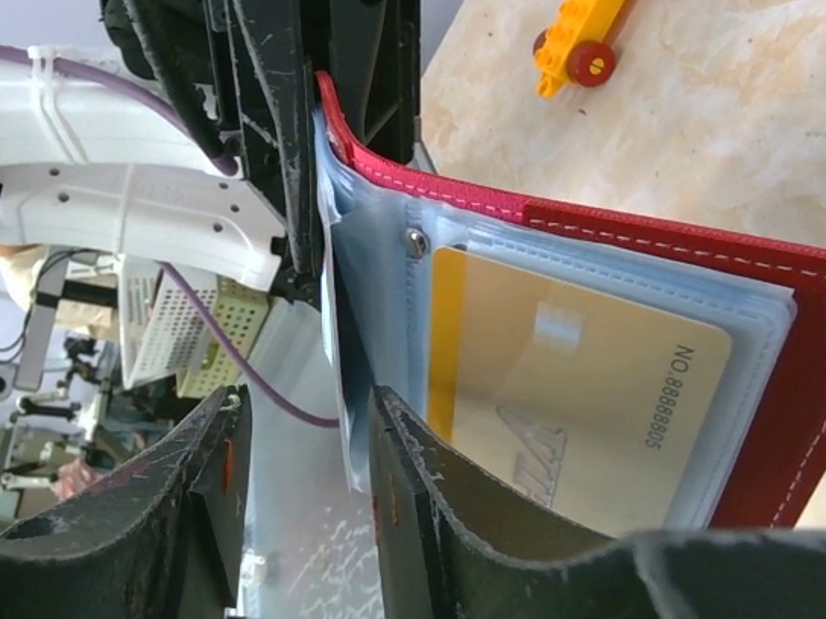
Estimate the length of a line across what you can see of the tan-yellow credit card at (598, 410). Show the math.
True size ≈ 5.2 cm
Opposite edges: (430, 360), (694, 440)
Apparent size = √((694 - 430)² + (440 - 360)²) = 276 px
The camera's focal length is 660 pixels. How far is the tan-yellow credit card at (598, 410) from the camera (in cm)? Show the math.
Depth = focal length · true size / apparent size = 660 · 5.2 / 276 = 12.4 cm
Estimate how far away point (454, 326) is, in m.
0.135
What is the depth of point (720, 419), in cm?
11.1
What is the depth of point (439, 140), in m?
0.610
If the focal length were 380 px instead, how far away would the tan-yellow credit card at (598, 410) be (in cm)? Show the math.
Depth = focal length · true size / apparent size = 380 · 5.2 / 276 = 7.2 cm
